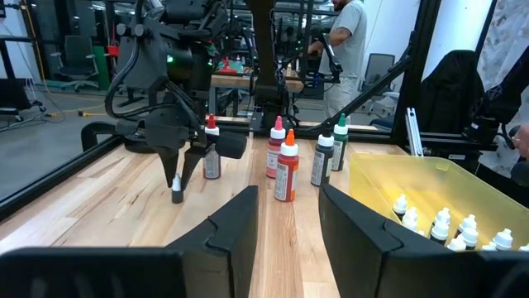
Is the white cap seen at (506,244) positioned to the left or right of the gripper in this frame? right
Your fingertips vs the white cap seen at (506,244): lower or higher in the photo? higher
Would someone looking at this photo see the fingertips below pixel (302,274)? no
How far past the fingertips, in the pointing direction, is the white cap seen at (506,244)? 14.8 cm
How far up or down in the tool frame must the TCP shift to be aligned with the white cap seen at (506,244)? down 14.4 cm
